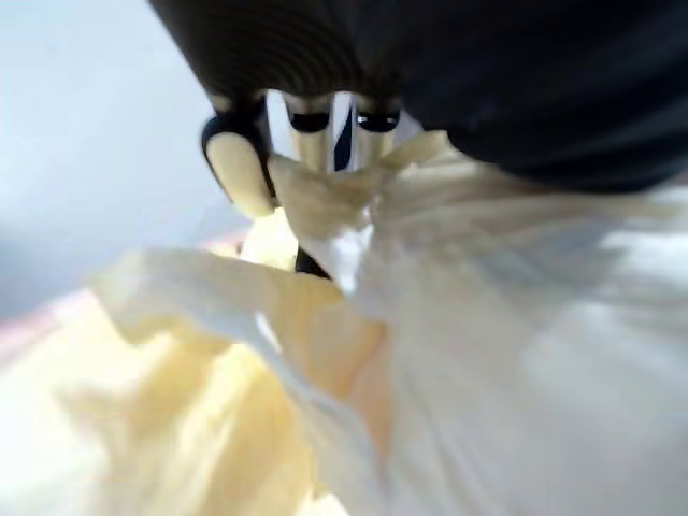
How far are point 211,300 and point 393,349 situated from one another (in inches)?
2.45

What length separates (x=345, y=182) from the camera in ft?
0.335

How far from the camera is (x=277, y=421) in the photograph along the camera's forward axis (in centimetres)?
15.9

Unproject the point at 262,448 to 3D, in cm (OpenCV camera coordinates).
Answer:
(-4.5, 8.9, 16.0)

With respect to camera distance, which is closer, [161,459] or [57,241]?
[161,459]

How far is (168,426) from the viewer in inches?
6.03

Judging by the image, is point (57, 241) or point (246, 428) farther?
point (57, 241)

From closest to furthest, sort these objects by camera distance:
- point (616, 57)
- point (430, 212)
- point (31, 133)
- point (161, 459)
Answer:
point (616, 57), point (430, 212), point (161, 459), point (31, 133)

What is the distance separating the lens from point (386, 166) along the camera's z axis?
10.5 cm

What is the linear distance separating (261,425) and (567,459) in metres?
0.127

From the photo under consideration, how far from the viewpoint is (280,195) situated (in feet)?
0.312

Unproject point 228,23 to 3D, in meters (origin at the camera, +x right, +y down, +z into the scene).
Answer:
(-0.019, -0.038, 0.050)

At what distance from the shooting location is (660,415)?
0.240 feet

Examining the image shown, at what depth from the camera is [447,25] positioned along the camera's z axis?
43 millimetres

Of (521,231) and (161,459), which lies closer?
(521,231)

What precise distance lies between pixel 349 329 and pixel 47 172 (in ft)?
2.625

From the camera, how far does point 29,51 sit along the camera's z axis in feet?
1.937

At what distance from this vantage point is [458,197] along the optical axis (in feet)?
0.325

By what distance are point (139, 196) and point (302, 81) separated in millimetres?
691

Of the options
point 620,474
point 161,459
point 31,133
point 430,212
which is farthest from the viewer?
point 31,133

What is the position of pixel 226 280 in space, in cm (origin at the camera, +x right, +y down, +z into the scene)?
(-4.3, 0.4, 10.9)

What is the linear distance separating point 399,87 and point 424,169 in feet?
0.161

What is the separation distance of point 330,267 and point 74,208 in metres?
0.746
